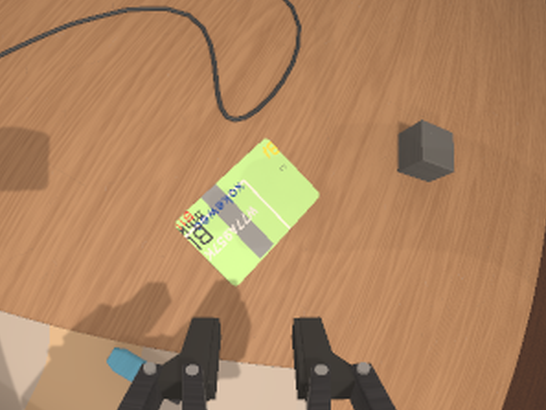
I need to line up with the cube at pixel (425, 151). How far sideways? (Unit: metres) Roughly 0.12 metres right for the cube at pixel (425, 151).
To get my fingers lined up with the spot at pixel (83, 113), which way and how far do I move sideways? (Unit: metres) It comes to 0.11 metres left.
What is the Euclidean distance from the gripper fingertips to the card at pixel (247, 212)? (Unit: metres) Distance is 0.10 metres.
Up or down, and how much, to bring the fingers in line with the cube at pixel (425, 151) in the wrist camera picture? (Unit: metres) The cube at pixel (425, 151) is 0.03 metres up.
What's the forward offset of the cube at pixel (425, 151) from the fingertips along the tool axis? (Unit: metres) About 0.14 metres along the axis.
